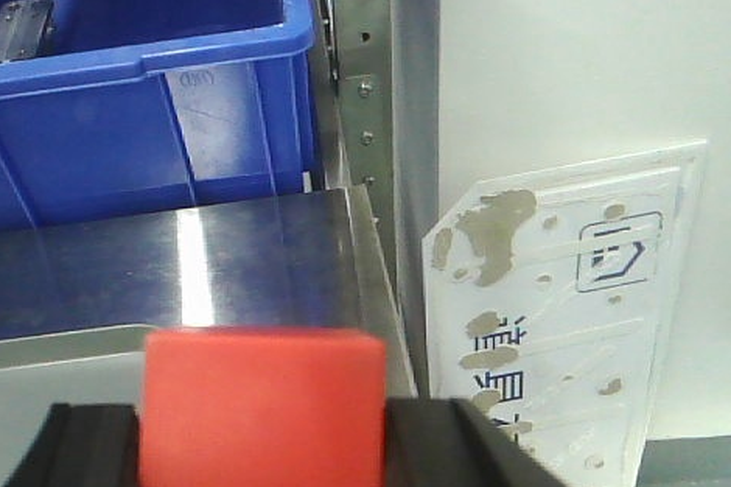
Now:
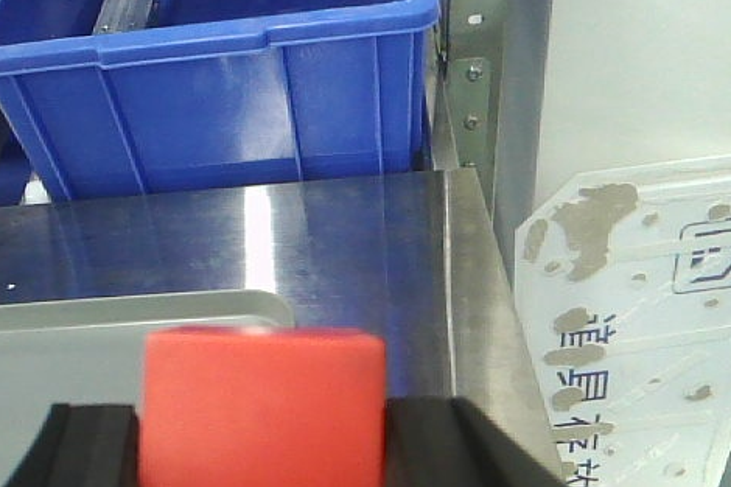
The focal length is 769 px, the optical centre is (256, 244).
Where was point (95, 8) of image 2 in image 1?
out of view
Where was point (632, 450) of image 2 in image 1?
[552, 446]
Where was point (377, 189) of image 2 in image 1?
[270, 211]
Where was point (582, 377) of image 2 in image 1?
[498, 378]
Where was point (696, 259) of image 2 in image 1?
[596, 258]
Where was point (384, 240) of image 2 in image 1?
[276, 264]
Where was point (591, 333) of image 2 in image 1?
[503, 336]
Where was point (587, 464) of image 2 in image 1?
hidden
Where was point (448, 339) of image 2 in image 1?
hidden
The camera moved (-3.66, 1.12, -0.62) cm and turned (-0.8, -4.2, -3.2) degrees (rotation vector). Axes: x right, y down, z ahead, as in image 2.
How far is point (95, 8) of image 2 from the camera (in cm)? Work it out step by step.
In image 1: out of view, so can't triangulate
Depth ≈ 81.2 cm
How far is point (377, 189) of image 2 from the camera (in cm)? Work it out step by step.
In image 1: (270, 211)
Lens distortion: small
With the camera's turn undone = (270, 211) rotated by (0.8, 4.2, 3.2) degrees = (329, 202)
Disparity in x = 329 - 377 = -48 px
Pixels from centre = 329 - 256 = 73 px
Depth = (focal length × move right - pixels from centre × move ahead) / disparity = (769 × (-3.66) - 73 × (-0.62)) / (-48) = (-2814.54 - (-45.26)) / (-48) = -2769.28 / (-48) = 57.7 cm
